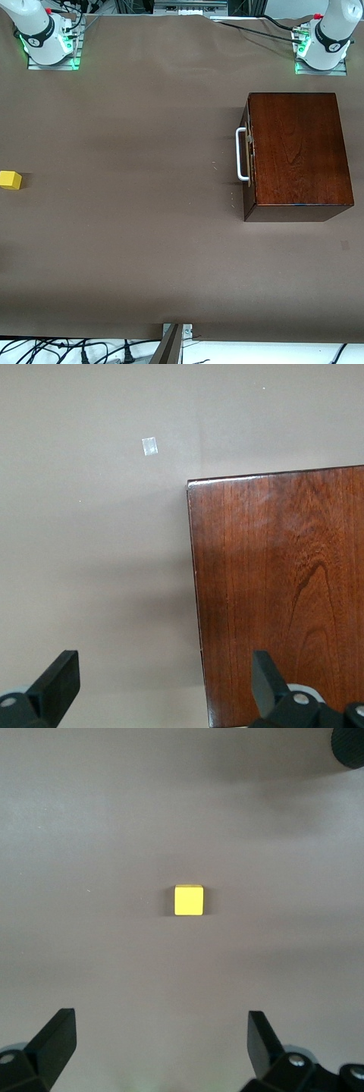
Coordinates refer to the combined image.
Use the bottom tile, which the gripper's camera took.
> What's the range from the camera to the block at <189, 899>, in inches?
20 in
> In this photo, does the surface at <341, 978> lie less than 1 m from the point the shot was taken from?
Yes
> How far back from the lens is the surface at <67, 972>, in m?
0.60 m
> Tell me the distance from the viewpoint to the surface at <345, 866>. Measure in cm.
55 cm
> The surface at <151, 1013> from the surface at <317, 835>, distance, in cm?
48 cm
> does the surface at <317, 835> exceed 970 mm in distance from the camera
No
